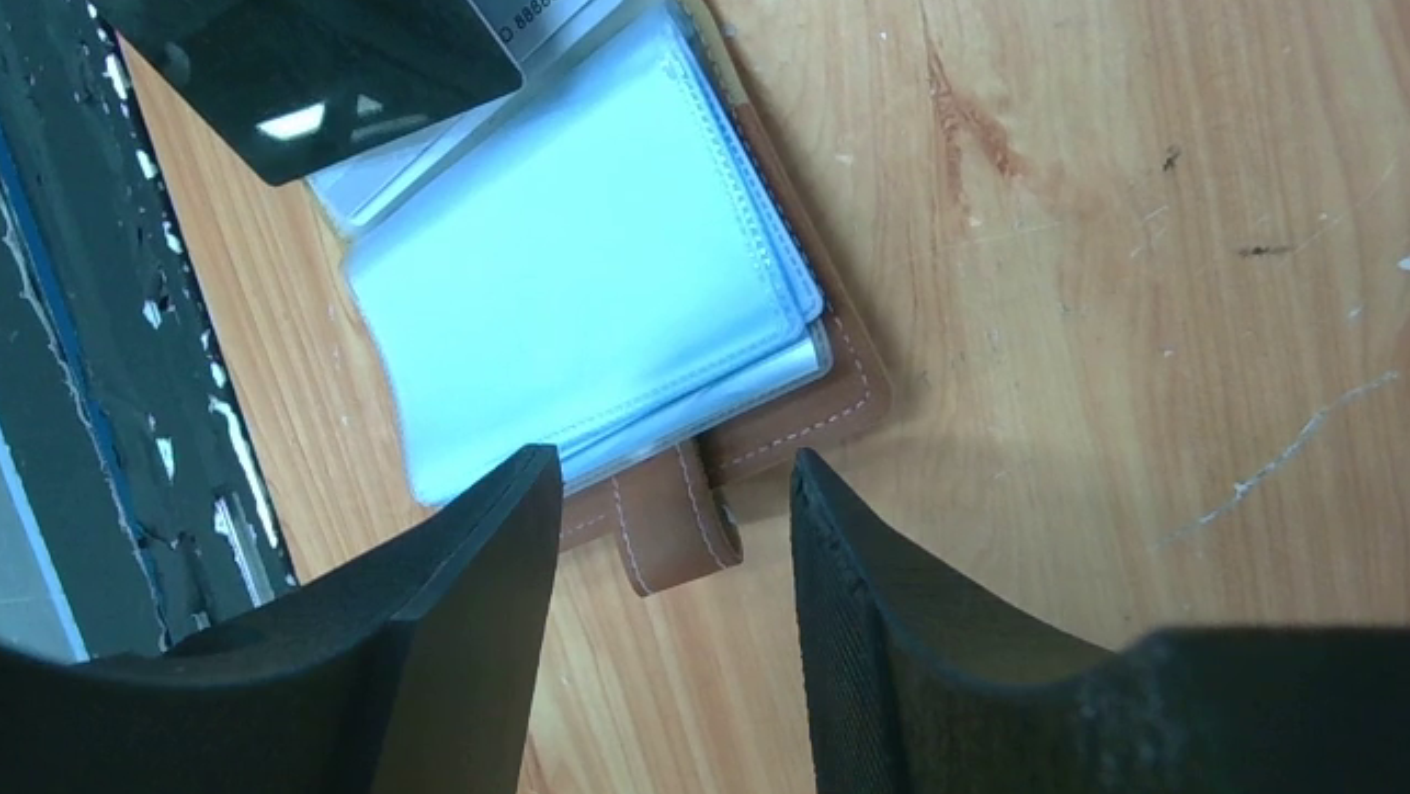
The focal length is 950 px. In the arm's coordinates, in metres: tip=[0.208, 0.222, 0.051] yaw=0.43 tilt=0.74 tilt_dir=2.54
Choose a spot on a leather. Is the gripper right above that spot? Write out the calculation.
Leather: pixel (652, 507)
Going straight down, the gripper lands at: (708, 436)
Error right in the image: about -0.012 m
Error up in the image: about -0.017 m
Image right, in the arm's axes = (cos(yaw), sin(yaw)) = (cos(0.43), sin(0.43)) = (0.909, 0.417)
Image up, in the arm's axes = (-sin(yaw), cos(yaw)) = (-0.417, 0.909)
Move = error right * image right + error up * image up = -0.012 * (0.909, 0.417) + (-0.017) * (-0.417, 0.909) = (-0.004, -0.020) m
Target = tip + move = (0.208, 0.222) + (-0.004, -0.020) = (0.204, 0.202) m
Distance to move = sqrt((-0.004)^2 + (-0.020)^2) = 0.02040 m
Lined up (within 0.02 m)? 0.02040 >= 0.02, so no
